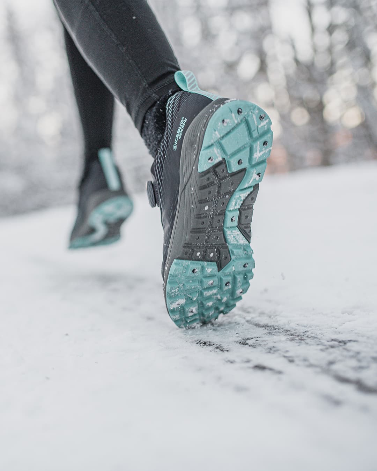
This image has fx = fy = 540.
[request] How much length does the shoe sole at pixel 216,211 have? A rough figure will do. Write numbers in words.
[reply] two hundred seventy millimetres
[request] Before I do anything, I need to know how wide the shoe sole at pixel 216,211 is. A rough figure will do. Write numbers in words.
[reply] eighty-six millimetres
[request] How long is the teal rubber outsole at pixel 235,277? A rough figure will do. Write numbers in words.
[reply] two hundred seventy millimetres
[request] Determine the distance from the shoe sole at pixel 216,211 to the teal rubber outsole at pixel 235,277. A rough figure will do. Write numbers in words.
[reply] eighty-six millimetres
